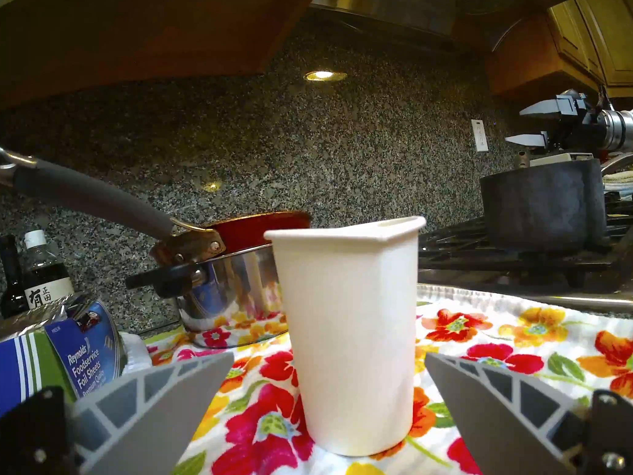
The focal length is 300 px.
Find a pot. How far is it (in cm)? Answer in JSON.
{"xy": [546, 207], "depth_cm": 29.1}
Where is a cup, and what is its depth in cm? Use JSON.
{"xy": [348, 281], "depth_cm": 11.0}
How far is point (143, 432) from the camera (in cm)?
6.5
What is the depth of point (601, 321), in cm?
18.1
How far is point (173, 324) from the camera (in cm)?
52.2
